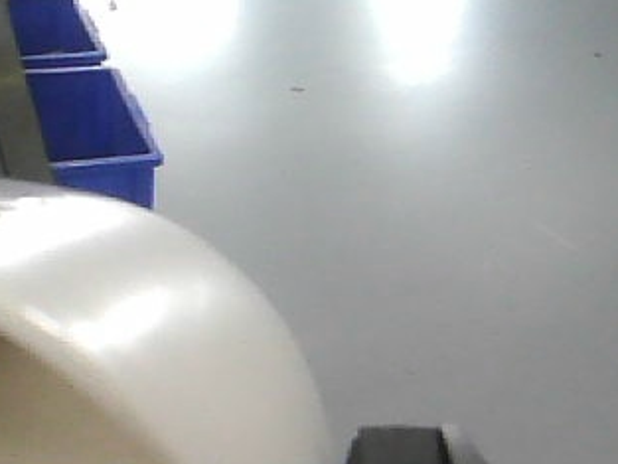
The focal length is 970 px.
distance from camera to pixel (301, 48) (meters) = 2.6
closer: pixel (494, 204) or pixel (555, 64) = pixel (494, 204)
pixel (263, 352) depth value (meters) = 0.1
